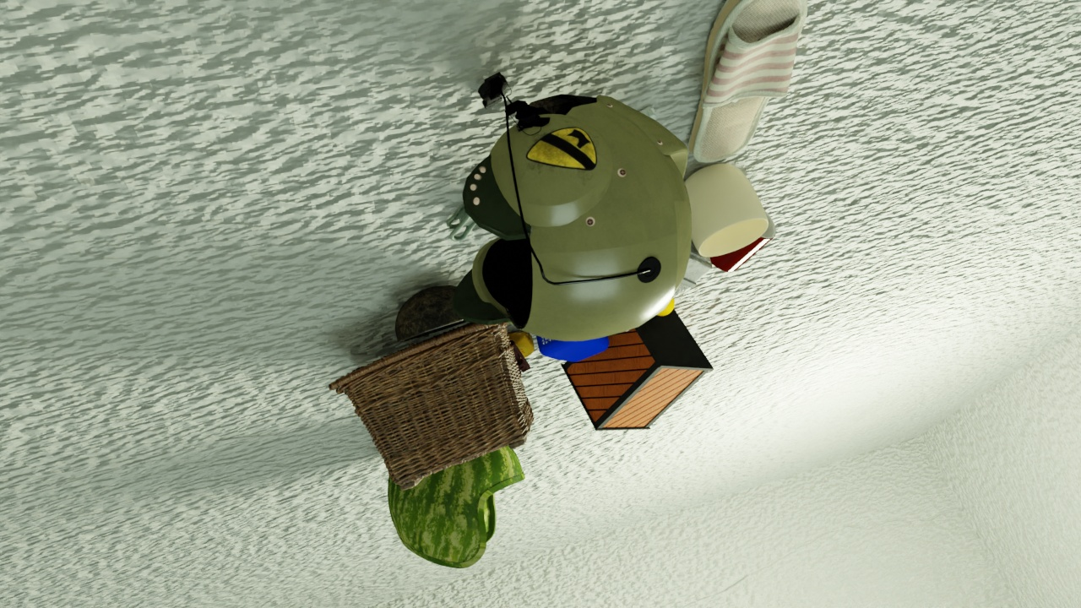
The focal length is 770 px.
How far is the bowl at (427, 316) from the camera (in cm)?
103.3
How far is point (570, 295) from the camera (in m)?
0.97
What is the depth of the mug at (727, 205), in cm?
101.3
